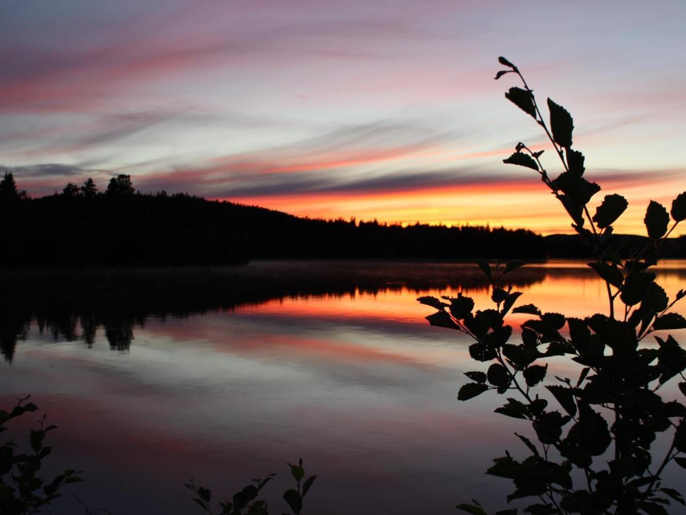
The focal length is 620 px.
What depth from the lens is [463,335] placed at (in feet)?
55.3

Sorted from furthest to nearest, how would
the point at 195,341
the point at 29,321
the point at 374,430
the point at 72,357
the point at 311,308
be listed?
the point at 311,308 > the point at 29,321 > the point at 195,341 > the point at 72,357 > the point at 374,430

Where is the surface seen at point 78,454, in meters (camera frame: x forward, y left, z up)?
(6.92, 2.95, -2.21)

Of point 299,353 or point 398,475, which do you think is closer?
point 398,475

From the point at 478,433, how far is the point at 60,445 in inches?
200

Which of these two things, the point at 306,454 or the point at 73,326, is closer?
the point at 306,454

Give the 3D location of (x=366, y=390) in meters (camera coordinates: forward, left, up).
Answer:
(10.30, -0.39, -2.20)

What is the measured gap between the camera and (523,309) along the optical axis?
1759mm

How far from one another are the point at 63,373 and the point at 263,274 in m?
46.1

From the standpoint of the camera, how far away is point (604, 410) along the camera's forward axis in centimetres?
829

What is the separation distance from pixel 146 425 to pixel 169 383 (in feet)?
7.98

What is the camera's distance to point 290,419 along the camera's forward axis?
332 inches

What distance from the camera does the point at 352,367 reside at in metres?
12.2

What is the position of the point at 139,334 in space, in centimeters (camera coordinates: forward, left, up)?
(1603, 526, -200)

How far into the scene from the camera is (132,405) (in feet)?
29.6

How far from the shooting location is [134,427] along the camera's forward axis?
314 inches

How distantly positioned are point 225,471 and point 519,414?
5374mm

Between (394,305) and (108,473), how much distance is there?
1925 cm

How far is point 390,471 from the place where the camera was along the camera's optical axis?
6.52 metres

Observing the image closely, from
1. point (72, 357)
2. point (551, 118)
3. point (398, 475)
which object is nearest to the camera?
point (551, 118)

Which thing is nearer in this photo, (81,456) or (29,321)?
(81,456)

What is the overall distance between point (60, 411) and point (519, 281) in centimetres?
3923

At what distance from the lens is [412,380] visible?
11.1 metres
